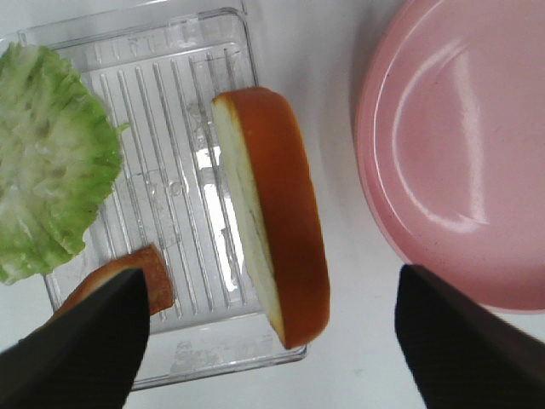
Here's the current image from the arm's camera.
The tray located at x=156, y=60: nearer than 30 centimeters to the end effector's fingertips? Yes
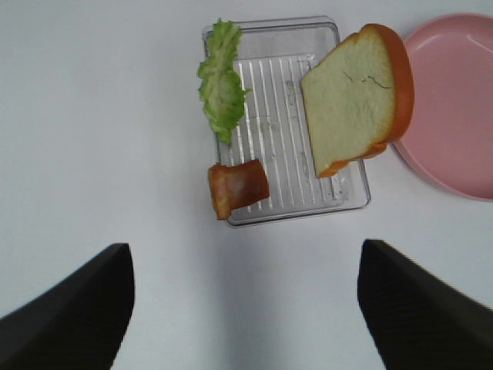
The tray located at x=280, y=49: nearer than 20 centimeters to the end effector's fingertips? No
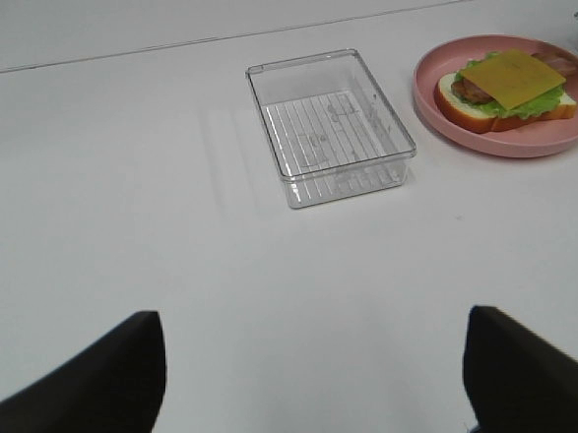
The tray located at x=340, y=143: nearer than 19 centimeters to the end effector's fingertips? No
